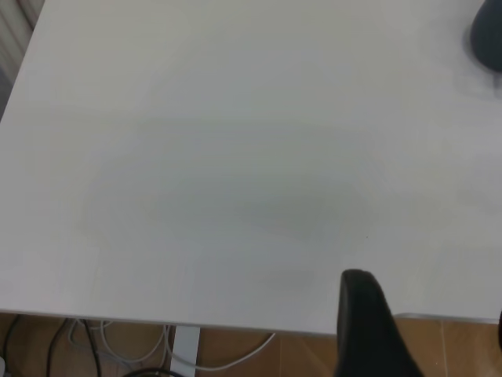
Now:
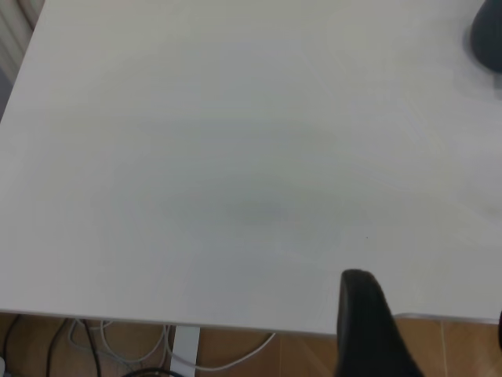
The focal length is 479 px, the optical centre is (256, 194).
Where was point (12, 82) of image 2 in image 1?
[11, 82]
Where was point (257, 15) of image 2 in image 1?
[257, 15]
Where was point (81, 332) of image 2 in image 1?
[81, 332]
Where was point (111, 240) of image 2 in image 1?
[111, 240]
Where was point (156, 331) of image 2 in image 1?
[156, 331]
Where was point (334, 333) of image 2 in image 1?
[334, 333]
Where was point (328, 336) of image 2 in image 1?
[328, 336]
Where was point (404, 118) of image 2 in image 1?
[404, 118]
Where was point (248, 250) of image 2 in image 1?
[247, 250]
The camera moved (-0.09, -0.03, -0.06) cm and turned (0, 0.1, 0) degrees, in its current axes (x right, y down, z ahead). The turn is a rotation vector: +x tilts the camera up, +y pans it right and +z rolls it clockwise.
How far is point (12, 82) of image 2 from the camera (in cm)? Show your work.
In image 1: (11, 82)
Lens distortion: small
With the camera's turn undone = (11, 82) rotated by (0, -0.1, 0) degrees = (10, 82)
Parallax in x = 10 − 12 = -2 px, too small to triangulate
Depth ≈ 64.2 cm
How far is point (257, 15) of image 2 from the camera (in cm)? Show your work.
In image 1: (257, 15)
Lens distortion: small
With the camera's turn undone = (257, 15) rotated by (0, -0.1, 0) degrees = (256, 15)
Parallax in x = 256 − 257 = -1 px, too small to triangulate
Depth ≈ 61.3 cm
